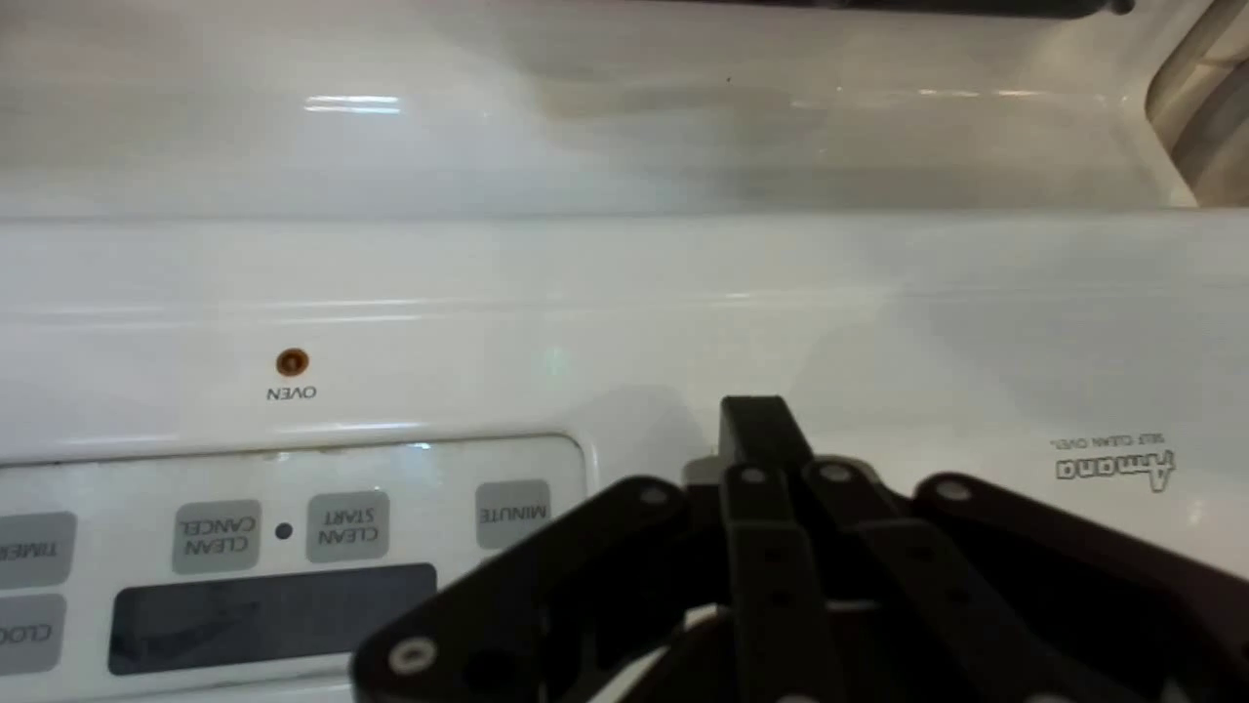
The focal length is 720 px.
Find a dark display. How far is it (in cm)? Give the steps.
Location: (274, 617)
Endpoints: (268, 576), (276, 660)
Size in the image = sqrt((276 - 268)^2 + (660 - 576)^2) = 84 px
Real size ≈ 1.9 cm
Depth = focal length * real size / size in the image = 720 * 1.9 / 84 = 16.3 cm
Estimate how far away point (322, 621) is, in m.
0.169
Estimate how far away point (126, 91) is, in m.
0.265
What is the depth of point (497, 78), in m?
0.285
